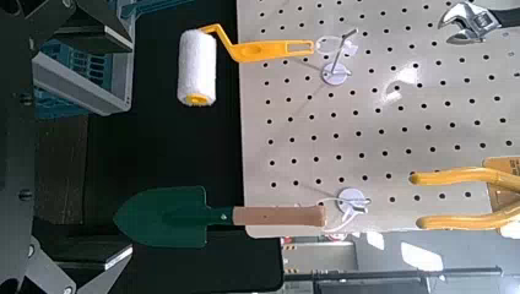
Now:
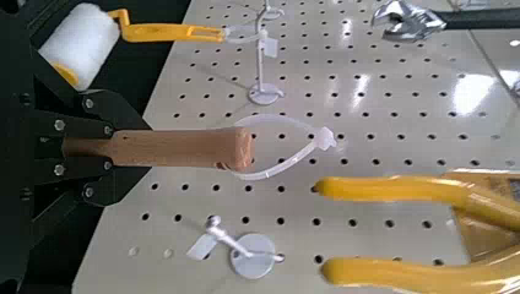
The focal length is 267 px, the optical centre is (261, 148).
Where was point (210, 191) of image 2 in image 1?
[312, 162]
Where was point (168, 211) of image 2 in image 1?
[287, 179]
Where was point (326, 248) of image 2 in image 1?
[397, 191]
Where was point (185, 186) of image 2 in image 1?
[294, 160]
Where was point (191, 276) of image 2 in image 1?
hidden
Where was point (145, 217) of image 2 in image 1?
[273, 185]
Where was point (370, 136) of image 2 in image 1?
[424, 105]
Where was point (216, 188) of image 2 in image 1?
[316, 159]
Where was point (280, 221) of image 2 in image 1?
[364, 178]
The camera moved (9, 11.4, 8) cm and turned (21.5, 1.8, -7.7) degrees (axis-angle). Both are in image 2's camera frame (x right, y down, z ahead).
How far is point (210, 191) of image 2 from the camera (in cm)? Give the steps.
Match in image 1: (312, 162)
Lens distortion: small
With the camera's turn undone = (312, 162) rotated by (-21.5, -1.8, 7.7) degrees = (298, 276)
Parallax in x = 298 − 210 = 88 px
Pixels from centre = 298 − 261 = 37 px
Depth = (focal length × move right − pixels from centre × move ahead) ÷ parallax = (267 × 9 − 37 × 8) ÷ 88 = (2403 − 296) ÷ 88 = 2107 ÷ 88 = 23.9 cm
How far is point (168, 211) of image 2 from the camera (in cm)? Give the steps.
Match in image 1: (287, 179)
Lens distortion: small
With the camera's turn undone = (287, 179) rotated by (-21.5, -1.8, 7.7) degrees = (269, 293)
Parallax in x = 269 − 168 = 101 px
Pixels from centre = 269 − 261 = 8 px
Depth = (focal length × move right − pixels from centre × move ahead) ÷ parallax = (267 × 9 − 8 × 8) ÷ 101 = (2403 − 64) ÷ 101 = 2339 ÷ 101 = 23.2 cm
